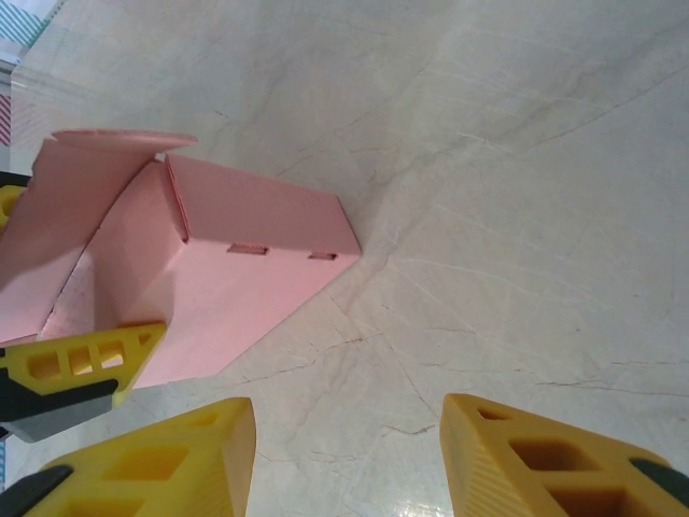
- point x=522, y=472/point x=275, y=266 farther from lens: Point x=275, y=266
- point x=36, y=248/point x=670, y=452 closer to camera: Point x=670, y=452
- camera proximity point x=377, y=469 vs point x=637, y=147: Point x=637, y=147
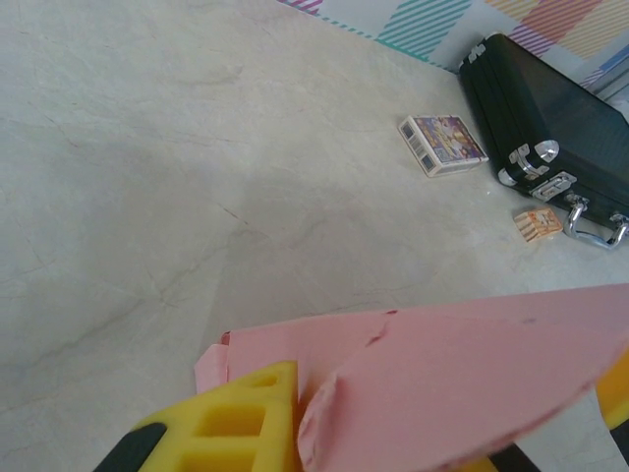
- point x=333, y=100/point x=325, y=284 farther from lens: Point x=333, y=100
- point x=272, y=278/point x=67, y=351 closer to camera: Point x=67, y=351
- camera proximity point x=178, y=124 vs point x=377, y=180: Point x=178, y=124
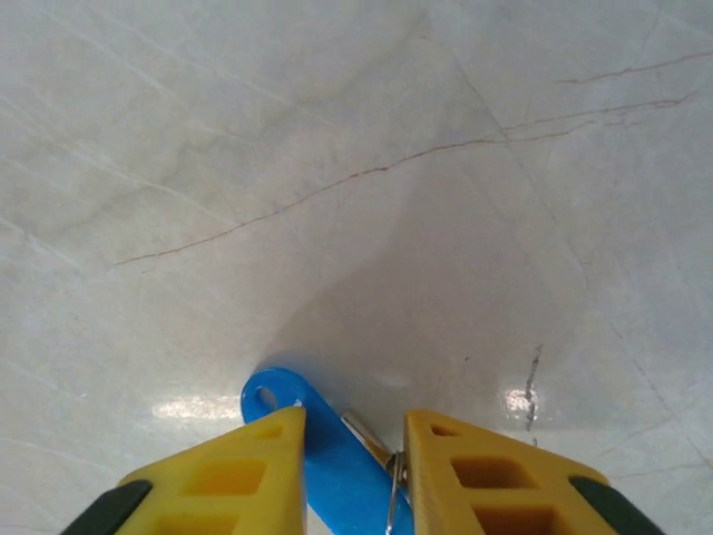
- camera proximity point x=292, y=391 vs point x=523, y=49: Point x=523, y=49
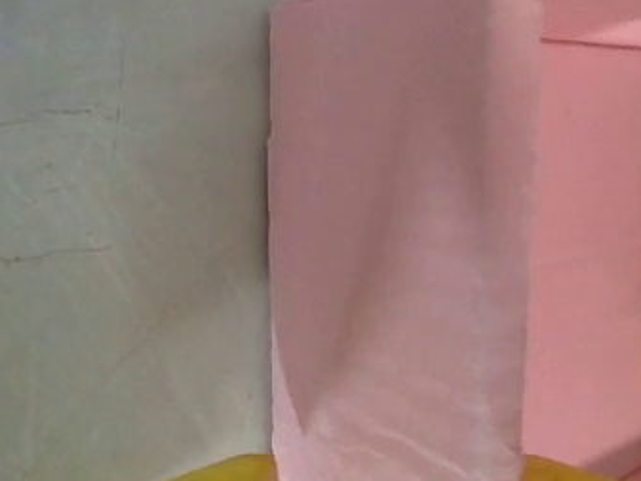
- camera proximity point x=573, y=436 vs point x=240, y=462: Point x=240, y=462
